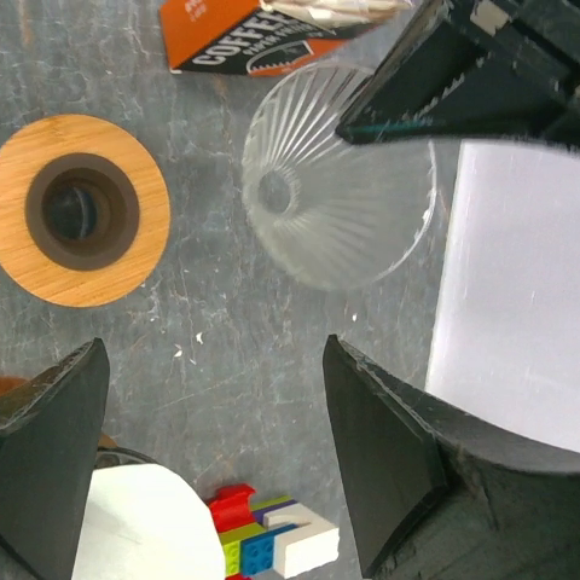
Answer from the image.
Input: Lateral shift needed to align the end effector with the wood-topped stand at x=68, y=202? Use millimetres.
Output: left: 82mm
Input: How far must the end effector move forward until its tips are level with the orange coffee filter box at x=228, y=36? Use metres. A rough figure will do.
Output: 0.31m
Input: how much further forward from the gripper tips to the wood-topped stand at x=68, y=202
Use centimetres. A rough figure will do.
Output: 14cm
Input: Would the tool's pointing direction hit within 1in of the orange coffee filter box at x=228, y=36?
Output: no
